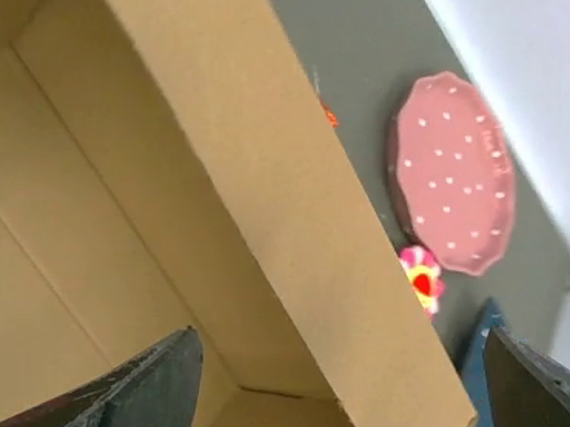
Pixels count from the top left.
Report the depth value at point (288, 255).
Depth: 21.0 cm.
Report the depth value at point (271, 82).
Depth: 21.5 cm.
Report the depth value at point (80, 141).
Depth: 35.7 cm.
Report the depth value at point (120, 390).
Depth: 10.2 cm.
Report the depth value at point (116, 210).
Depth: 36.7 cm.
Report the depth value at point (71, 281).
Depth: 34.3 cm.
